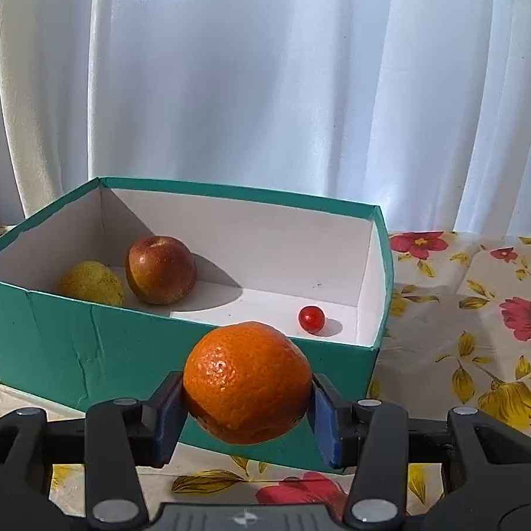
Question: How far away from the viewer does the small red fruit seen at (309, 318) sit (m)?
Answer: 0.388 m

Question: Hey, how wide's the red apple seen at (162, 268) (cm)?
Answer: 6.7 cm

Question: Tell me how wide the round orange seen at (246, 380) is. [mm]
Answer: 37 mm

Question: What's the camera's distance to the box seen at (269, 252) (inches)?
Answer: 16.8 in

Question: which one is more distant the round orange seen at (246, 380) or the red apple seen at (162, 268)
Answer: the red apple

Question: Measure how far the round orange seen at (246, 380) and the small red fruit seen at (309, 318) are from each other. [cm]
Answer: 27.5 cm

